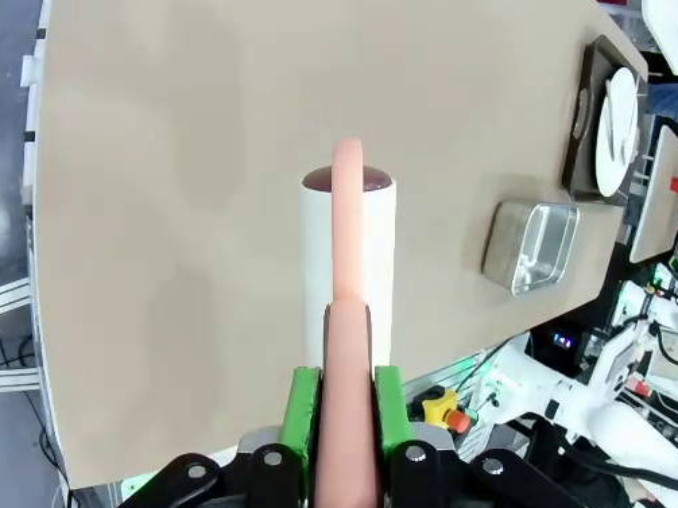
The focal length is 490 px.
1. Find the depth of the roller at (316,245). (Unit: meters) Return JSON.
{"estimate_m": 0.203}
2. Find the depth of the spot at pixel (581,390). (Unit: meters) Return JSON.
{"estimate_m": 0.997}
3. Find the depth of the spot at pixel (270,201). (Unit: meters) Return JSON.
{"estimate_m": 0.378}
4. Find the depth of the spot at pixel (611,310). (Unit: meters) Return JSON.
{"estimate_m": 1.836}
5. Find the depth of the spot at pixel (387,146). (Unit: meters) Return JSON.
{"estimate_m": 0.446}
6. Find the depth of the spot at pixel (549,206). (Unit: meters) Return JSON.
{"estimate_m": 0.634}
